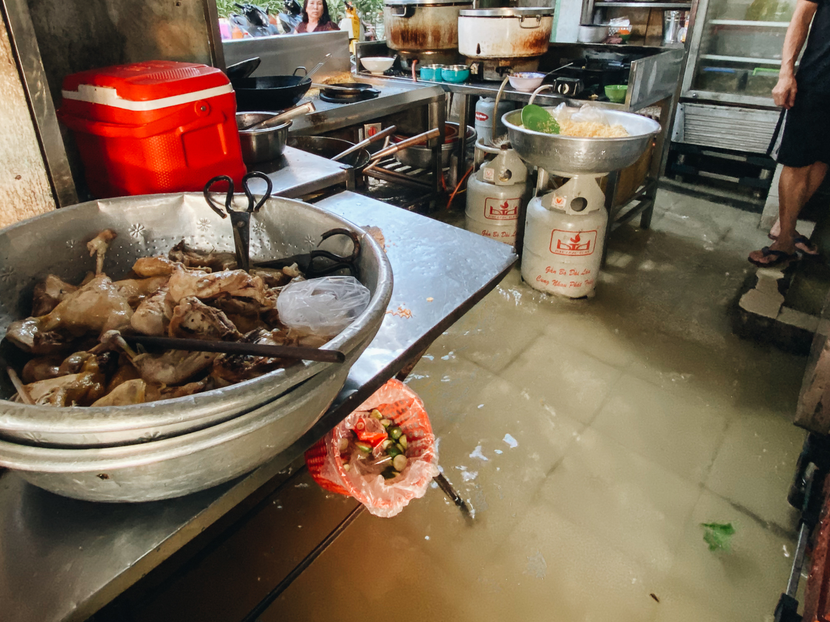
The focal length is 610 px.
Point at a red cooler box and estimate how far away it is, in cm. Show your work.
Position in the image: (153, 126)
Endpoints: (60, 118), (238, 134)
Span in the image = √((238 - 60)² + (134 - 118)²) = 179 px
True span ≈ 35.6 cm
Depth = focal length × true span / span in the image = 610 × 35.6 / 179 = 121.3 cm
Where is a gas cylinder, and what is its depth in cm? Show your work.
Position in the image: (565, 238)
Endpoints: (552, 293), (580, 175)
Span in the image = √((580 - 552)² + (293 - 175)²) = 121 px
True span ≈ 41.7 cm
Depth = focal length × true span / span in the image = 610 × 41.7 / 121 = 210.2 cm
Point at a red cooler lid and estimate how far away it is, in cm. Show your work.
Position in the image: (147, 85)
Endpoints: (63, 89), (229, 81)
Span in the image = √((229 - 63)² + (89 - 81)²) = 166 px
True span ≈ 32.5 cm
Depth = focal length × true span / span in the image = 610 × 32.5 / 166 = 119.4 cm
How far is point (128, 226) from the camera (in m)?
1.05
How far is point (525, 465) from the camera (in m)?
1.50
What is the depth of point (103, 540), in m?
0.74
